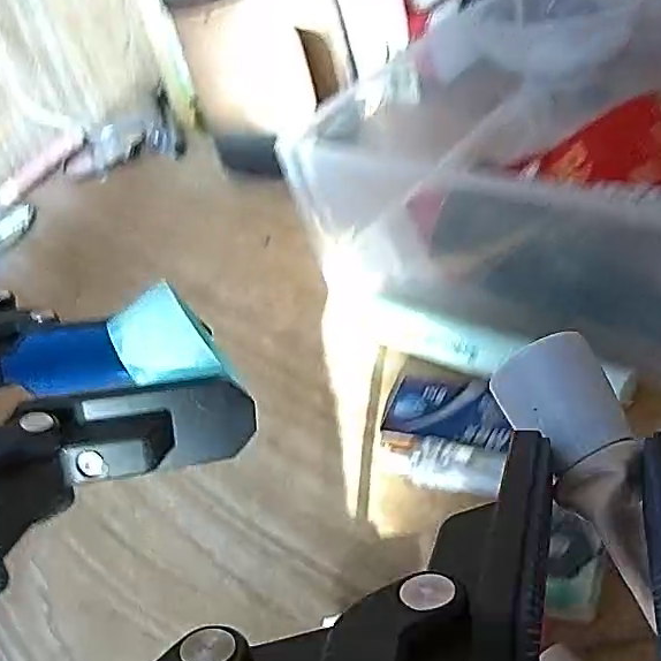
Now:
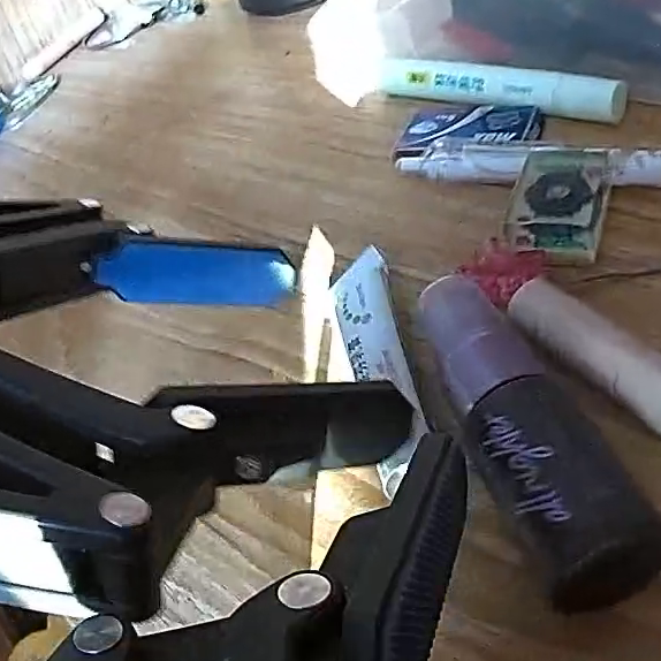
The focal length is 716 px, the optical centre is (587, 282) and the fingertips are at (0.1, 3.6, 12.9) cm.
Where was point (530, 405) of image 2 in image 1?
out of view
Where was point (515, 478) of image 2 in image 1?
out of view
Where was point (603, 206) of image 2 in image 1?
[604, 564]
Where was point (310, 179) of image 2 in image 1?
[288, 448]
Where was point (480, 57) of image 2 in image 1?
[475, 309]
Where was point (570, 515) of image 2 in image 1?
out of view
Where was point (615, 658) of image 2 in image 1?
out of view
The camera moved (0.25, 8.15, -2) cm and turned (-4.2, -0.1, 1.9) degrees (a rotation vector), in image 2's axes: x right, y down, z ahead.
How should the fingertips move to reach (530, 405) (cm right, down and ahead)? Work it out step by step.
Same point in image 1: out of view, so can't triangulate
Depth by eye ~ 13.9 cm
Right of the camera = (x - centre x) * depth / focal length = (530 - 587) * 13.9 / 716 = -1.1 cm
Down from the camera = (y - centre y) * depth / focal length = (405 - 282) * 13.9 / 716 = 2.4 cm
Offset = (right, down, depth) - fingertips = (-1.1, 2.4, 13.9) - (0.1, 3.6, 12.9) = (-1.2, -1.2, 1.0) cm
Between the fingers? maybe
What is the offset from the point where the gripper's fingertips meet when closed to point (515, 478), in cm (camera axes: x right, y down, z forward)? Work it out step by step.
Same point in image 1: out of view, so can't triangulate
Depth by eye ~ 12.9 cm
Right of the camera = (x - centre x) * depth / focal length = (515 - 587) * 12.9 / 716 = -1.3 cm
Down from the camera = (y - centre y) * depth / focal length = (478 - 282) * 12.9 / 716 = 3.5 cm
Offset = (right, down, depth) - fingertips = (-1.3, 3.5, 12.9) - (0.1, 3.6, 12.9) = (-1.4, -0.1, 0.0) cm
Between the fingers? yes
